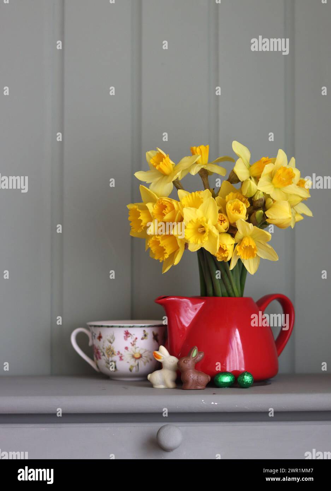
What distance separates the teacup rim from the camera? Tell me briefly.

Approximately 101.8 cm.

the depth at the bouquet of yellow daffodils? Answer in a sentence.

The camera is 89.9 cm from the bouquet of yellow daffodils.

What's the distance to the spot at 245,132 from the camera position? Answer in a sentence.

The camera is 110.8 cm from the spot at 245,132.

